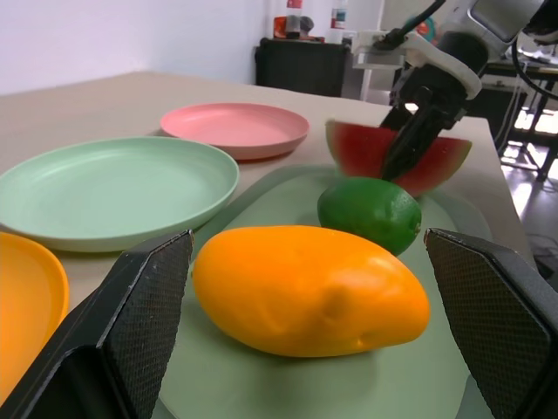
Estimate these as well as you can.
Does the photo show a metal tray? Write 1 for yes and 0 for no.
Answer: 0
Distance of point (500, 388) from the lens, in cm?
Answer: 6.7
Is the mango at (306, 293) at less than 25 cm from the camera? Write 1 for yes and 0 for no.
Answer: 1
